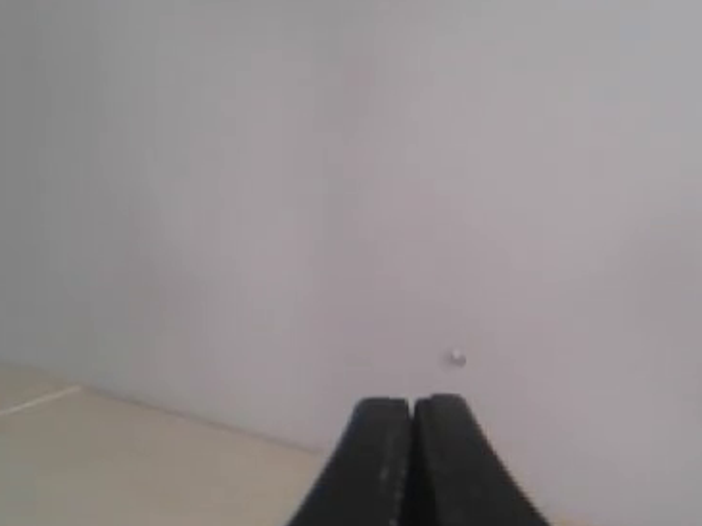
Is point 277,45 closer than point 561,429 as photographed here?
No

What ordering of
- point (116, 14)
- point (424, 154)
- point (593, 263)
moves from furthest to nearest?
point (116, 14) → point (424, 154) → point (593, 263)

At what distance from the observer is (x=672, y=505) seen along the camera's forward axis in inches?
28.12

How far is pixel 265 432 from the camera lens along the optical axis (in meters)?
0.944

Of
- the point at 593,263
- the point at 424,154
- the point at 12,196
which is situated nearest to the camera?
the point at 593,263

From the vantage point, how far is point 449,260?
30.59 inches

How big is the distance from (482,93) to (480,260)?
13.5 cm

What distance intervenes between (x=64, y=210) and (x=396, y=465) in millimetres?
1001

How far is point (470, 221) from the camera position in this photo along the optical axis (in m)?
0.757

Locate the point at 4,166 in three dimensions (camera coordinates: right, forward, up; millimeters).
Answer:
(-387, 1084, 110)

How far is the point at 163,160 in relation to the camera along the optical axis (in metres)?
0.942

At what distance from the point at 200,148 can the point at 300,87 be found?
0.138m

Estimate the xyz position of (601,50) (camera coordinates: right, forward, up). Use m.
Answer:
(0.179, 0.662, 0.152)

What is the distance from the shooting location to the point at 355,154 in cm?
80.8

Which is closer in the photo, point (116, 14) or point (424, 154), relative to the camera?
point (424, 154)

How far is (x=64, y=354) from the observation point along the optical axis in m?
1.104

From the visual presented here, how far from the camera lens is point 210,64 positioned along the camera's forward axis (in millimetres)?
878

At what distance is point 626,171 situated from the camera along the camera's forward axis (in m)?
0.673

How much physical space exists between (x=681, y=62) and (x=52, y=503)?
23.91 inches

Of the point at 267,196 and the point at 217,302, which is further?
the point at 217,302

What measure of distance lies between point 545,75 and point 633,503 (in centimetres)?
33.4

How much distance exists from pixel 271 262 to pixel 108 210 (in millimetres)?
219

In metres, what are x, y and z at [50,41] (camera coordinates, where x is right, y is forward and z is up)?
(-0.311, 0.994, 0.231)
